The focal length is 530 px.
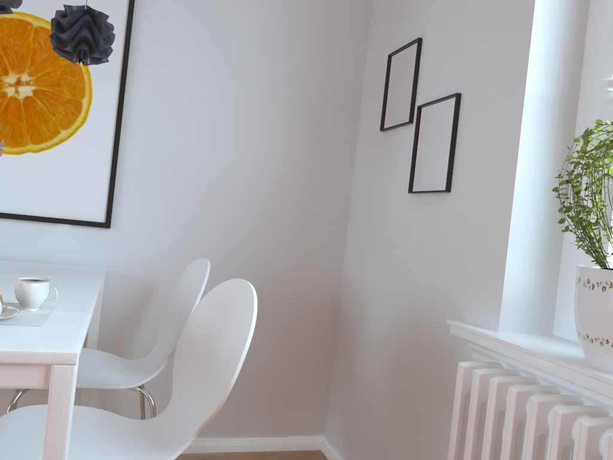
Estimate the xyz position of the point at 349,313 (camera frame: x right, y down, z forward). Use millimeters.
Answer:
(264, 398, 2362)

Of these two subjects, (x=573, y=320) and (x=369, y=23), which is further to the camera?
(x=369, y=23)

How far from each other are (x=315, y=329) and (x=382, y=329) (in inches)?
18.7

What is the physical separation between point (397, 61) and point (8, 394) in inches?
80.1

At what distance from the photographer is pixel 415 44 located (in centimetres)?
202

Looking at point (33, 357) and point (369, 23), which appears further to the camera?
point (369, 23)

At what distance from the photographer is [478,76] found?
1644 millimetres

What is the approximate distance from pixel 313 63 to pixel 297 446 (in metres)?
1.75

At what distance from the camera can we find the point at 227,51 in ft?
7.52

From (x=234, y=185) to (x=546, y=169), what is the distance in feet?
4.19

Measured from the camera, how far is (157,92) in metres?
2.21

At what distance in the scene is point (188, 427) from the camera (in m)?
1.32

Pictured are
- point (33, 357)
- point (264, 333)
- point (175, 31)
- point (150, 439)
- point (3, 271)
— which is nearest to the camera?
point (33, 357)

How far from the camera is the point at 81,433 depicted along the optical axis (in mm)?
1350

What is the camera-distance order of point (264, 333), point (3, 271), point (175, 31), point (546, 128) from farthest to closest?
point (264, 333) > point (175, 31) > point (3, 271) > point (546, 128)

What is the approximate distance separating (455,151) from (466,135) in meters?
0.07

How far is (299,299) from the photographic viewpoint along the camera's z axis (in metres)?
2.43

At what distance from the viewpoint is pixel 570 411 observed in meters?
1.06

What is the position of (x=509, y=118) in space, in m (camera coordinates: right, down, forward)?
(0.61, -0.30, 1.49)

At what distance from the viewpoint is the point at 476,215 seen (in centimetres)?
158

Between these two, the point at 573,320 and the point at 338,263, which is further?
the point at 338,263

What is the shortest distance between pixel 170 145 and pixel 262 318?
856 millimetres

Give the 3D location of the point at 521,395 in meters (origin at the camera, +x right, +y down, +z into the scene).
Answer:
(0.51, 0.38, 1.18)
